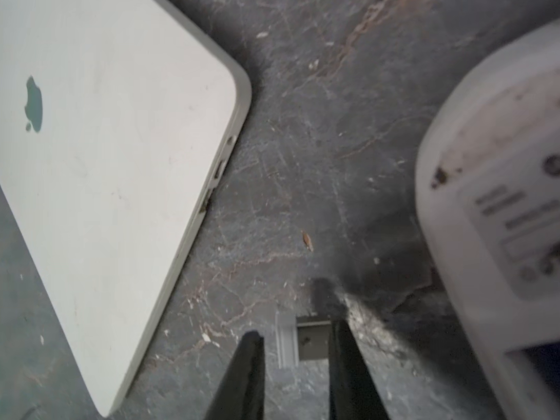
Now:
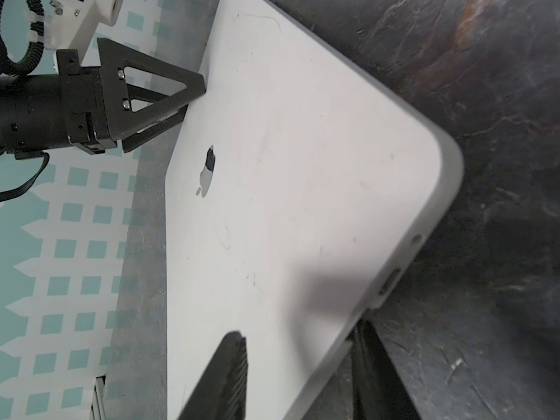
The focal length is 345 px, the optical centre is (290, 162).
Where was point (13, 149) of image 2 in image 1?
out of view
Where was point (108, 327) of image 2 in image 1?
out of view
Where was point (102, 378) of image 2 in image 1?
out of view
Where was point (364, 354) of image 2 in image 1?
on the gripper
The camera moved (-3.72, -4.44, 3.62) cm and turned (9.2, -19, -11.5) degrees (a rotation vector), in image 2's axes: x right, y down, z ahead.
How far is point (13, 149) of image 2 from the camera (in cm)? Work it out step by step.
In image 1: out of view, so can't triangulate
Estimated depth ≈ 26.6 cm
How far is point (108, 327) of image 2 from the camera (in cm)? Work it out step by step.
In image 1: out of view, so can't triangulate
Estimated depth ≈ 63.7 cm
